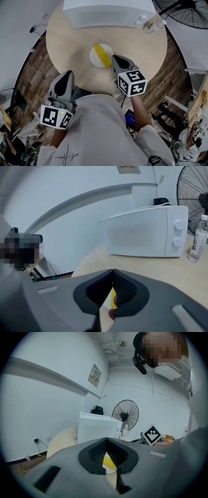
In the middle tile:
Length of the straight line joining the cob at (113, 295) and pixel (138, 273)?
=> 5.9 inches
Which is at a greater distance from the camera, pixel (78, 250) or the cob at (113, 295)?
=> pixel (78, 250)
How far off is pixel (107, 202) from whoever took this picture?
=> 36.1 inches
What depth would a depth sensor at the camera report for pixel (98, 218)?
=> 41.2 inches
